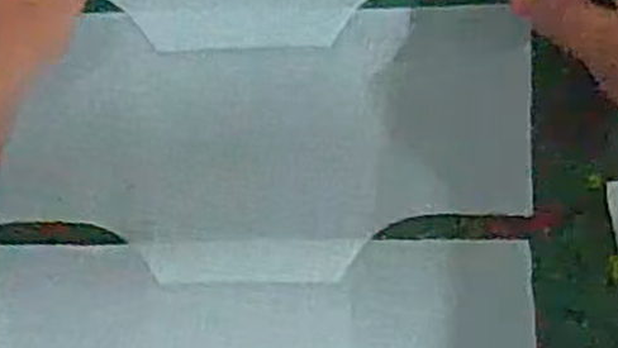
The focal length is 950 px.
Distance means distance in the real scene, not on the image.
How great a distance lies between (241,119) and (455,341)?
155 mm

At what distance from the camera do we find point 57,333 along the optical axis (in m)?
0.49

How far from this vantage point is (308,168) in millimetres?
487

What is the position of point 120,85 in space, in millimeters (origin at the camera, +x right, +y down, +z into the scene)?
(-97, -46, 483)

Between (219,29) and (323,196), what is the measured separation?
10.0 centimetres

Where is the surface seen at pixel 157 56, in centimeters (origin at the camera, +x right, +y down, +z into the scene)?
(-7.8, -6.0, 48.2)

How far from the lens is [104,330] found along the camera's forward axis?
49.5 centimetres

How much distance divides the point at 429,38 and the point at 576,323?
15.8 cm

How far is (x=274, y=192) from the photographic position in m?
0.49

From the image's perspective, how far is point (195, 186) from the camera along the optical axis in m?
0.49

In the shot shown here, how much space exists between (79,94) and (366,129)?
147mm

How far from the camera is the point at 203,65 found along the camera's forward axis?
1.589 feet

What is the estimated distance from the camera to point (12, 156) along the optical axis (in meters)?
0.47

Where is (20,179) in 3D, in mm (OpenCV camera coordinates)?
(-146, 2, 478)

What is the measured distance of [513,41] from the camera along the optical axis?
1.554 feet

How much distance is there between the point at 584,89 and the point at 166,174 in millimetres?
213

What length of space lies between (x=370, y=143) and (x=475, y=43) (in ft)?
0.24

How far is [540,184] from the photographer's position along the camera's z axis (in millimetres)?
478
